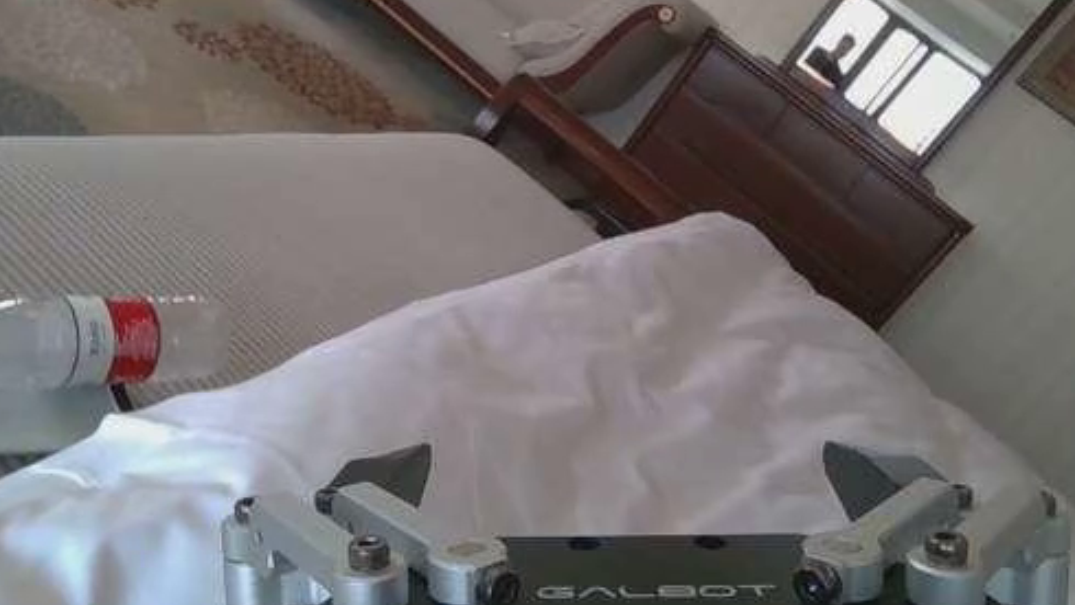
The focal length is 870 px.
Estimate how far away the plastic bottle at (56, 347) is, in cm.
57.3
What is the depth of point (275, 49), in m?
2.710
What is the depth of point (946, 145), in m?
3.317
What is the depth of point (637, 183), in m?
1.773
